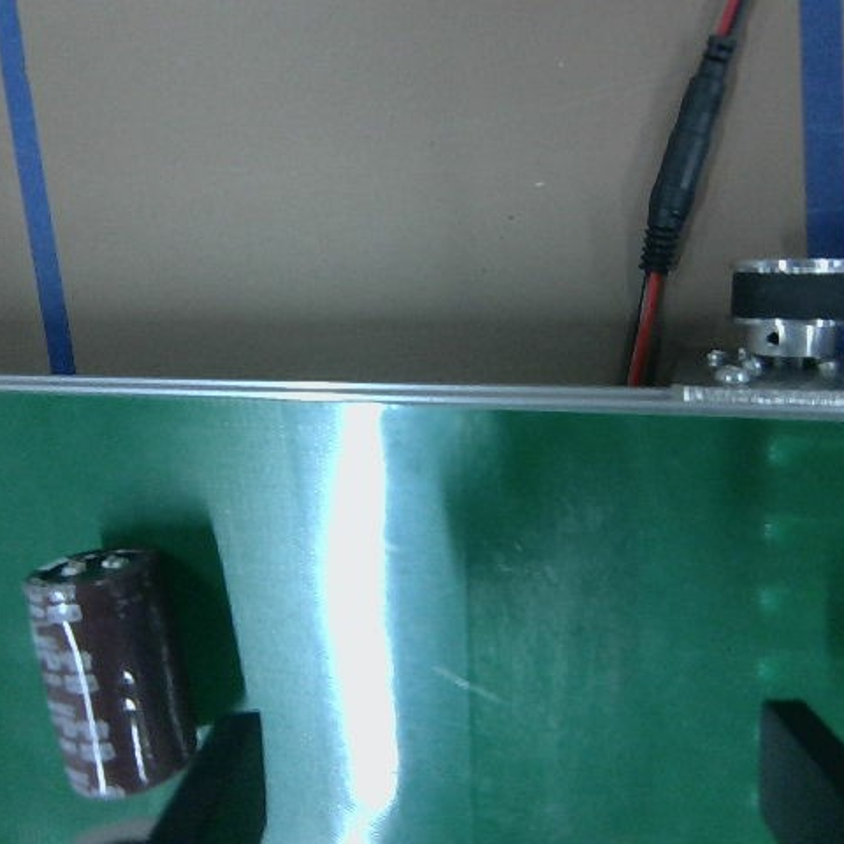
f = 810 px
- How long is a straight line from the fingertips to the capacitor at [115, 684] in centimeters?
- 9.5cm, roughly.
